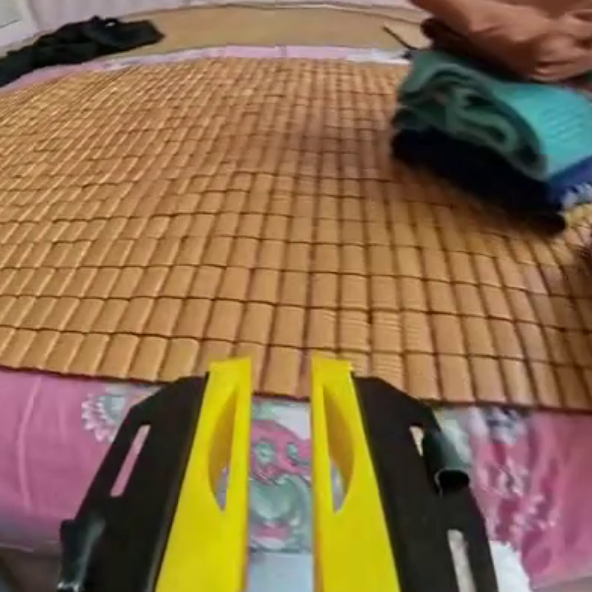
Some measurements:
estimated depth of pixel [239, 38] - 119.9 cm.
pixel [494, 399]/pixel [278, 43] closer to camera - Pixel [494, 399].
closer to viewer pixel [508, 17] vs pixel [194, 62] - Pixel [508, 17].
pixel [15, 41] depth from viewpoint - 164.9 cm.
